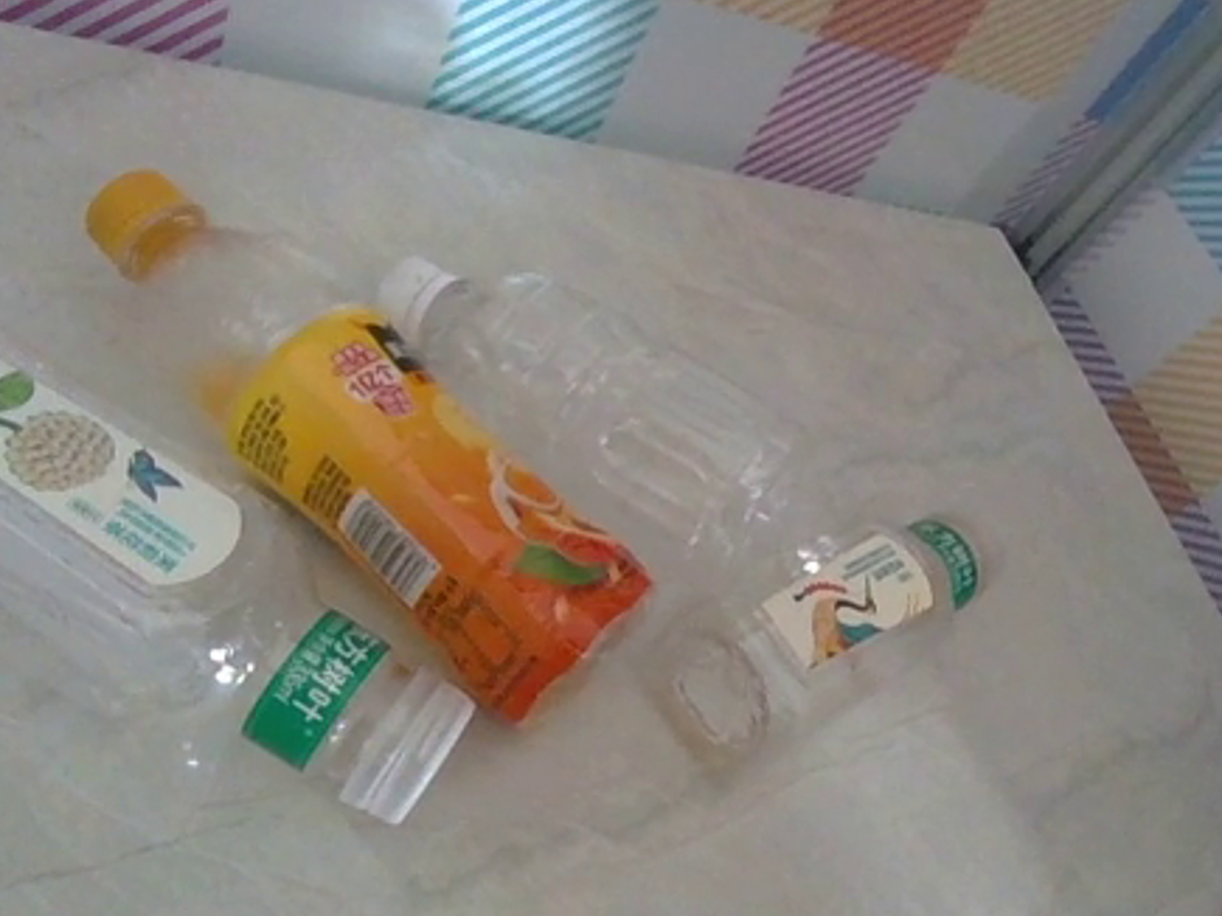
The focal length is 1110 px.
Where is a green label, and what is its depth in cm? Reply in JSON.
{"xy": [313, 689], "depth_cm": 27.5}
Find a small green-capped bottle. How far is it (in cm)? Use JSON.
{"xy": [841, 613], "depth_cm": 36.4}
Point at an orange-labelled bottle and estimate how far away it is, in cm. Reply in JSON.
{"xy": [428, 521], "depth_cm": 31.1}
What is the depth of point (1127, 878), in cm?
45.1
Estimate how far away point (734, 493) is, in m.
0.359
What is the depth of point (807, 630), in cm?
35.2
